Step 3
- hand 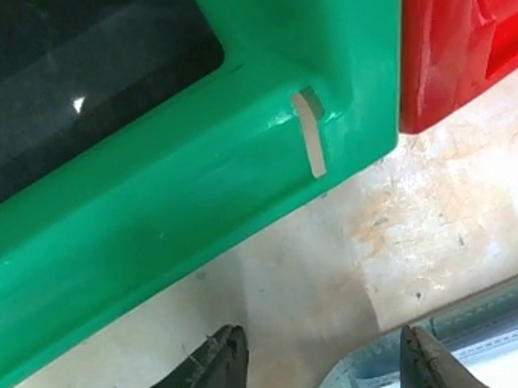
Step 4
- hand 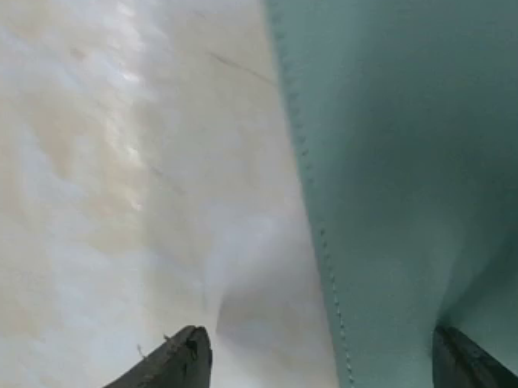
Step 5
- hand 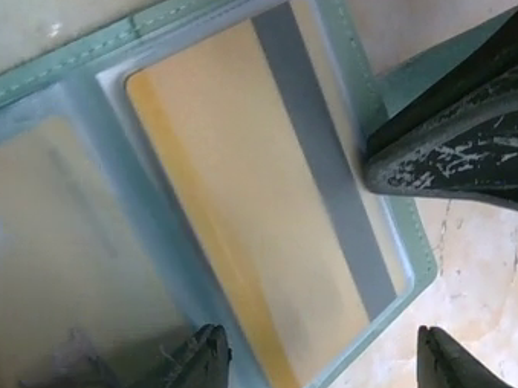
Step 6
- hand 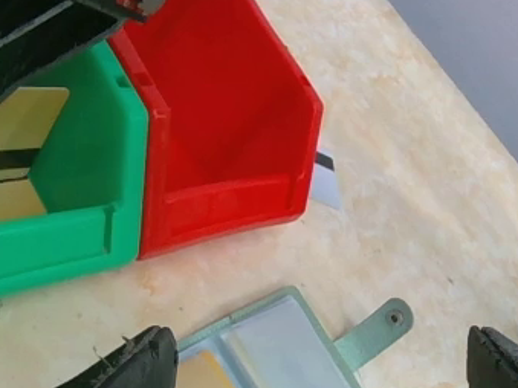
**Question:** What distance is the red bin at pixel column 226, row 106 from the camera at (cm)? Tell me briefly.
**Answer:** 38.1 centimeters, roughly.

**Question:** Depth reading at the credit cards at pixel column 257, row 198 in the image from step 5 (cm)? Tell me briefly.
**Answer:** Somewhere near 16.0 centimeters.

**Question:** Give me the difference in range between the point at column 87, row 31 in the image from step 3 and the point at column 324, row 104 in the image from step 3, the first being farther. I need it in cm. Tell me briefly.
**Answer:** I'd say 3.6 centimeters.

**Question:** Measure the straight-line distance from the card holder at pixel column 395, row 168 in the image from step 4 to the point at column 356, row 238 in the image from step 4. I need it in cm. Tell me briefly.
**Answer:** Best guess: 1.8 centimeters.

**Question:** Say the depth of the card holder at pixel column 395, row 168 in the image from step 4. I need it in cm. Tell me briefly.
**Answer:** Roughly 13.5 centimeters.

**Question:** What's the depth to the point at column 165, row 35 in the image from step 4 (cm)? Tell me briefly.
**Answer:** 13.9 centimeters or so.

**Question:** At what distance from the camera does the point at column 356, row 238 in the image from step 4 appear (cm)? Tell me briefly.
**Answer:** The depth is 14.3 centimeters.

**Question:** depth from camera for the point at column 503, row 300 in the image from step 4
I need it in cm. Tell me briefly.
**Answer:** About 13.8 centimeters.

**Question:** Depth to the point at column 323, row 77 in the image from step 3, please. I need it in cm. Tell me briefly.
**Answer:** It's roughly 9.5 centimeters from the lens.

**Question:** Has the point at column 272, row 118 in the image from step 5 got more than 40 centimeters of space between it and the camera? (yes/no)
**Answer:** no

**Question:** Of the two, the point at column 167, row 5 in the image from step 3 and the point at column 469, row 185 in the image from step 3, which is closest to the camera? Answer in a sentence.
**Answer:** That would be the point at column 167, row 5 in the image from step 3.

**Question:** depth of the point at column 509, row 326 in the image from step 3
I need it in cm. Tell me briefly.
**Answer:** It's about 16.0 centimeters away.

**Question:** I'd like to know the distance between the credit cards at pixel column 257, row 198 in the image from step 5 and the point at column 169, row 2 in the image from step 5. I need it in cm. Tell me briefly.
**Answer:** Close to 4.8 centimeters.

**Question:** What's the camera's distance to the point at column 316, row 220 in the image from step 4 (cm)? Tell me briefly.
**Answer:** 14.4 centimeters or so.

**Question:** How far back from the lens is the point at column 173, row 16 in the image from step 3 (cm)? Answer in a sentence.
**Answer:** The camera is 13.6 centimeters from the point at column 173, row 16 in the image from step 3.

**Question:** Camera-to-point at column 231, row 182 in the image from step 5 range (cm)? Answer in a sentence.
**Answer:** The point at column 231, row 182 in the image from step 5 sits about 15.7 centimeters away.

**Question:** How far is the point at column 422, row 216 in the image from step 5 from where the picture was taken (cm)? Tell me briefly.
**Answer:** 20.0 centimeters.

